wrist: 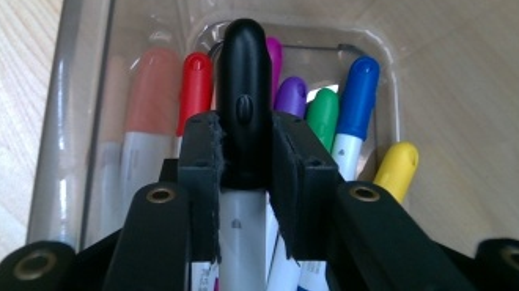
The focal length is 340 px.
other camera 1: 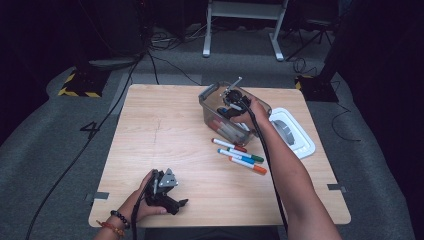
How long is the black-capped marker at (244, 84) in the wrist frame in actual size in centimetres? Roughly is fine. 5
